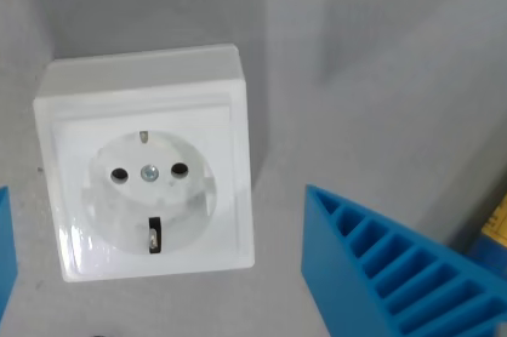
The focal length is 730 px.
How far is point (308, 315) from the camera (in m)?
0.291
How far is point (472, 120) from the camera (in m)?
0.257
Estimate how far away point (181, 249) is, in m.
0.226
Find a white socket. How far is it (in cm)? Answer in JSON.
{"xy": [144, 130], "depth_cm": 20.9}
